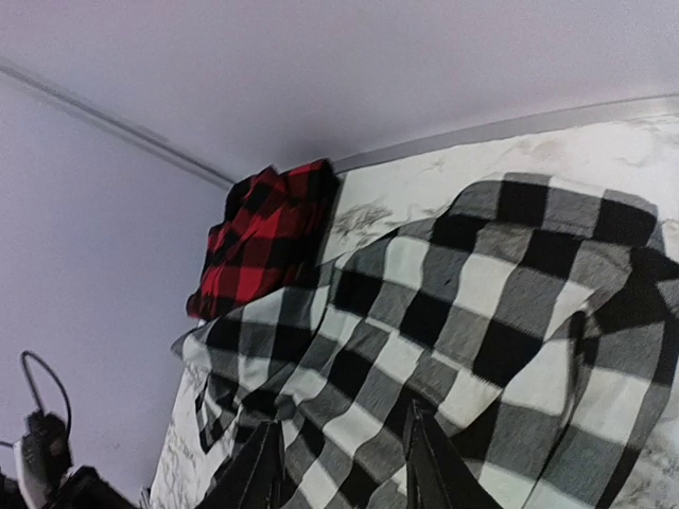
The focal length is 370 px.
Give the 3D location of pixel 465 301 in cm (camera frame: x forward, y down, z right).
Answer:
(24.3, 3.5, 9.4)

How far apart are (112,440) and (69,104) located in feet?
2.26

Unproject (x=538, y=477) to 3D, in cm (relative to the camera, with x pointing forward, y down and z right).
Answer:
(14.0, 11.5, 10.6)

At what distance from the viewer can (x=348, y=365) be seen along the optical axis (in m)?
0.31

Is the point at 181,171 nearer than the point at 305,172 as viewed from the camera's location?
No

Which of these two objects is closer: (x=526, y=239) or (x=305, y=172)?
(x=526, y=239)

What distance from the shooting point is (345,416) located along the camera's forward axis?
0.29m

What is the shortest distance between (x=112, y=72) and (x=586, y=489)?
0.68 m

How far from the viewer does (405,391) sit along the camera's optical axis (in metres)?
0.26

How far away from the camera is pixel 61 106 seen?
54.5 centimetres

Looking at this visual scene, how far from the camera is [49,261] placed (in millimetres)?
551

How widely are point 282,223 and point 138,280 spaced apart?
0.42 metres

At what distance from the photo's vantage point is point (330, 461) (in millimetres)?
282

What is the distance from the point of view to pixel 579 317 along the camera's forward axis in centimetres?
16.1

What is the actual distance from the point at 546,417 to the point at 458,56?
255mm

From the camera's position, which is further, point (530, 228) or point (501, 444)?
point (530, 228)

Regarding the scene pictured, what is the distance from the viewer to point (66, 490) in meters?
0.19
